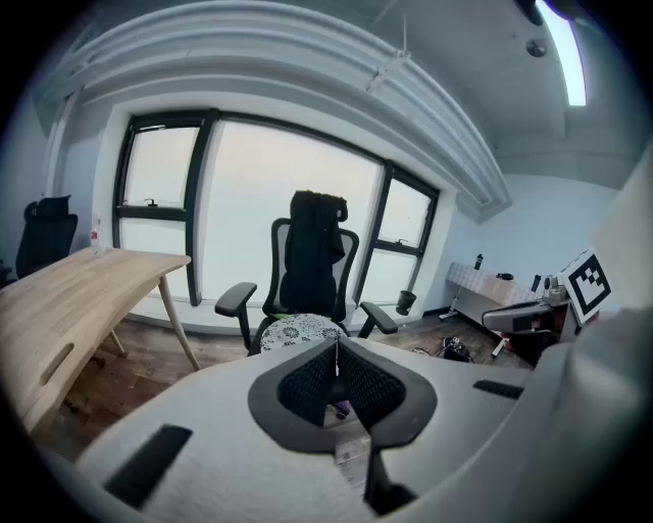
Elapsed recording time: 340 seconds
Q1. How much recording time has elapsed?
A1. The elapsed recording time is 340 seconds.

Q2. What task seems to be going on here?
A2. A gripper is being held or moved around an office-like room, facing a chair with dark clothing draped over it.

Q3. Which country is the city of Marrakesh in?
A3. Marrakesh is in Morocco.

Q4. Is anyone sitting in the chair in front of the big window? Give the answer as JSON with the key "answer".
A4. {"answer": "no"}

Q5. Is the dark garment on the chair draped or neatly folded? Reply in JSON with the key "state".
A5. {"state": "draped"}

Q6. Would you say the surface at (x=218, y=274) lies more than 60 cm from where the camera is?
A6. yes

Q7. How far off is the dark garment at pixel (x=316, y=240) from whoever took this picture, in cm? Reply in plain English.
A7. Looks like 86 cm.

